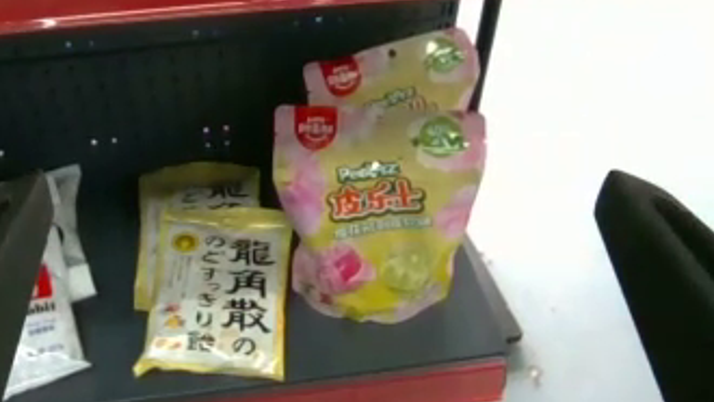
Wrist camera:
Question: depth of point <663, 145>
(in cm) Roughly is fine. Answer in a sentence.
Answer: The z-distance from the camera to point <663, 145> is 179 cm.

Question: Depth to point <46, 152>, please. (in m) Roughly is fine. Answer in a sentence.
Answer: The distance from the camera to point <46, 152> is 0.75 m.

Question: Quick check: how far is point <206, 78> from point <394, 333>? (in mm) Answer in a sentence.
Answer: The 3D distance between point <206, 78> and point <394, 333> comes to 327 mm.

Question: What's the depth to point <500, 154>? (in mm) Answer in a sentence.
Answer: From the lens, point <500, 154> is about 1713 mm away.

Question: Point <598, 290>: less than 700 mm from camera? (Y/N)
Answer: N

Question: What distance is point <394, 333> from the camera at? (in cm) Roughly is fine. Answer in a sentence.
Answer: From where the picture was taken, point <394, 333> is about 68 cm away.

